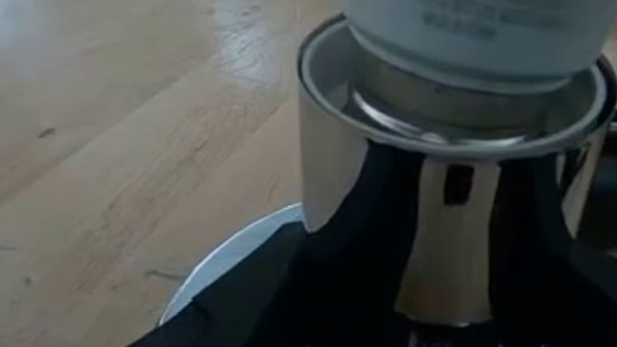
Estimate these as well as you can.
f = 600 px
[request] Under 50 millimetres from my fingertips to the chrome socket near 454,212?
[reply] yep
